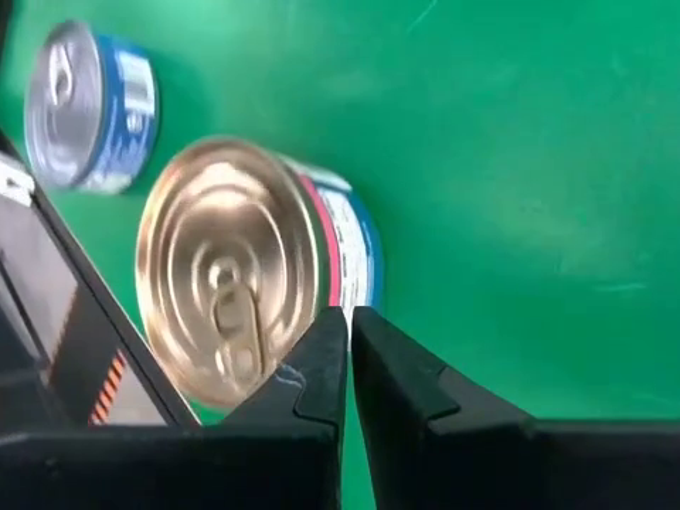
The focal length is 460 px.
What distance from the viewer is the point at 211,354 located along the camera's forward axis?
14.4 cm

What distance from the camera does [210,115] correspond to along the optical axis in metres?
0.216

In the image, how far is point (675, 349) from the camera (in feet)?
0.383

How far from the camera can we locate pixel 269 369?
0.130m

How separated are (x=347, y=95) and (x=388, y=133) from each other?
0.079 ft

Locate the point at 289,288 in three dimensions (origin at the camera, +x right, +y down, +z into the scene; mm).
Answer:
(-14, 9, 128)

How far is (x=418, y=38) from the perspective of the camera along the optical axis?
15.5cm

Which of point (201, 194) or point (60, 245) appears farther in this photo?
point (60, 245)

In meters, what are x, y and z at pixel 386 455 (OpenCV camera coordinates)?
(0.008, 0.033, 0.077)

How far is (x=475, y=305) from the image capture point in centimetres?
14.5

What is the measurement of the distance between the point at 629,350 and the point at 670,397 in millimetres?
13

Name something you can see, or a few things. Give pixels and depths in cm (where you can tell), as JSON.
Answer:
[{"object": "gold-lidded can", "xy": [313, 306]}, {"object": "silver-lidded blue can", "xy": [88, 105], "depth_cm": 21.4}]

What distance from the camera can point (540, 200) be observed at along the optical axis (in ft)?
0.439

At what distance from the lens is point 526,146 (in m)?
0.136

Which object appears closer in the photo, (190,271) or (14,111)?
(190,271)

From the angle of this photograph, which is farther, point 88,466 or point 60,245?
point 60,245

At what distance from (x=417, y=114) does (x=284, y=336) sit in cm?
8.6

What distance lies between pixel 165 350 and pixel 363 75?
0.121 metres
